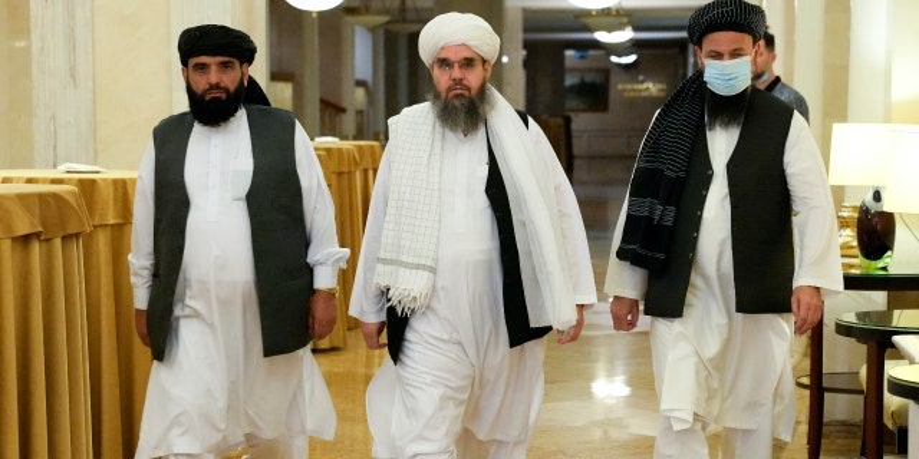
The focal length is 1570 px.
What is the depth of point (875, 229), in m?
6.422
